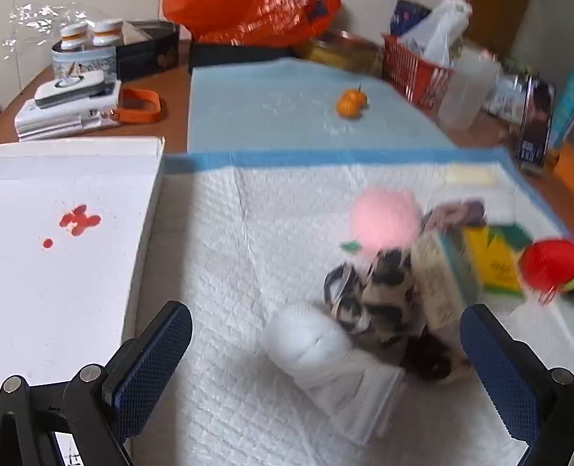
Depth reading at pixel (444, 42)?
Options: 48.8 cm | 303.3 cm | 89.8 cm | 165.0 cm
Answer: 48.8 cm
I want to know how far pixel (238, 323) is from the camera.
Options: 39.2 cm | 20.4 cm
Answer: 20.4 cm
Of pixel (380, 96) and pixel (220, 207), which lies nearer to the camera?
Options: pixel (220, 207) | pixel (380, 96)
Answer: pixel (220, 207)
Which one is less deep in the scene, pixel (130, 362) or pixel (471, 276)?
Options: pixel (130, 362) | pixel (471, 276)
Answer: pixel (130, 362)
